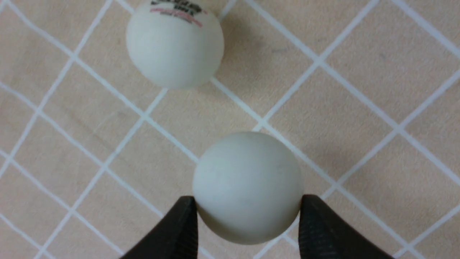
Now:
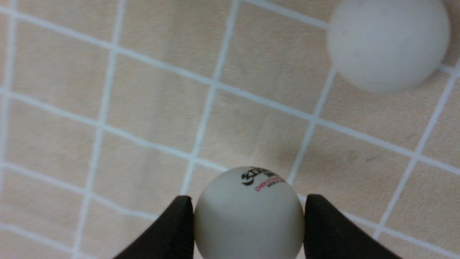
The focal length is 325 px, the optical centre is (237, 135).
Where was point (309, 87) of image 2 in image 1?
out of view
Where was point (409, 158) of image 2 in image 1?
[311, 61]
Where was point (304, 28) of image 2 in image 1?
out of view
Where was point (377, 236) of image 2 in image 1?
[260, 130]
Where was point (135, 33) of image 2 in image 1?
out of view
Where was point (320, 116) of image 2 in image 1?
out of view
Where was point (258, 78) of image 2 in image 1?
out of view
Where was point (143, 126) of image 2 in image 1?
out of view
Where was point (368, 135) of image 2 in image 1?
[281, 25]
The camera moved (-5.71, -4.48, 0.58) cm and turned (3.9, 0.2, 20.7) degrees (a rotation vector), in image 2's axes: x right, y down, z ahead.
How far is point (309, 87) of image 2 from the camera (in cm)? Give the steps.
Match in image 1: out of view, so can't triangulate
Depth ≈ 14.6 cm
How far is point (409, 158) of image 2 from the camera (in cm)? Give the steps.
Match in image 1: (311, 61)
Lens distortion: small
Without the rotation = (311, 61) rotated by (-3.9, -0.2, -20.7) degrees = (282, 63)
Shift in x = 282 - 409 = -127 px
Pixels from centre = 282 - 237 = 45 px
Depth = (focal length × move right - pixels from centre × move ahead) / shift = (325 × (-5.71) - 45 × 0.58) / (-127) = (-1855.75 - 26.1) / (-127) = -1881.85 / (-127) = 14.8 cm
